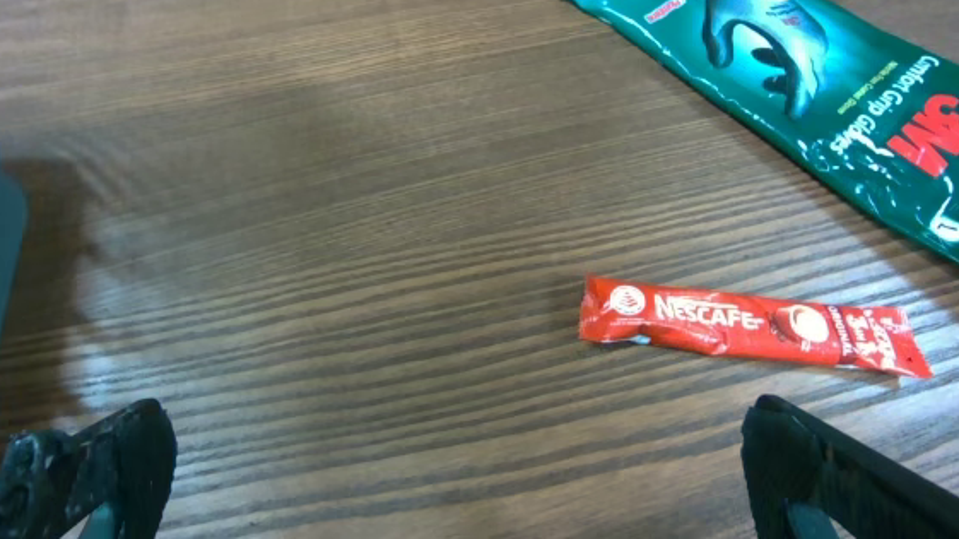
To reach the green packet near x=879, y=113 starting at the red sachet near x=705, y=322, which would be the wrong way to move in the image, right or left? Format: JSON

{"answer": "left"}

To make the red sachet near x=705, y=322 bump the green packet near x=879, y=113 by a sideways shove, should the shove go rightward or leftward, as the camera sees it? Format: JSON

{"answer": "rightward"}

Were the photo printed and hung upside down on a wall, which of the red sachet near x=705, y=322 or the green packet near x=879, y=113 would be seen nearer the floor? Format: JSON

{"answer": "the green packet"}

